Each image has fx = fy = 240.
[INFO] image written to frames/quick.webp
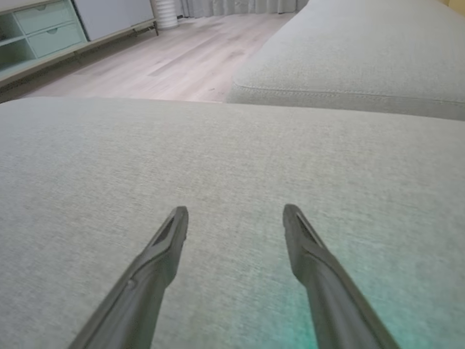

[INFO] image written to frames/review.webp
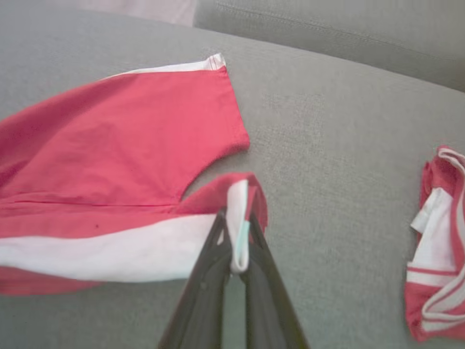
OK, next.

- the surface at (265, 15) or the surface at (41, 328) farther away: the surface at (265, 15)
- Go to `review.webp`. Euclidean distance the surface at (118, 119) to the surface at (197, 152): 9.6 cm
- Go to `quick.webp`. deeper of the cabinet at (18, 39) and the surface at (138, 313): the cabinet at (18, 39)
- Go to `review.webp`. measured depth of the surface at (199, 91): 29.3 cm
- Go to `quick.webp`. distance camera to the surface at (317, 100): 40.0 cm
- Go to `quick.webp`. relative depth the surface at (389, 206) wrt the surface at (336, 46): -33.0 cm
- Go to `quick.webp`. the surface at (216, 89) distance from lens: 134.5 cm
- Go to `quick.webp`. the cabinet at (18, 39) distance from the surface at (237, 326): 222.1 cm
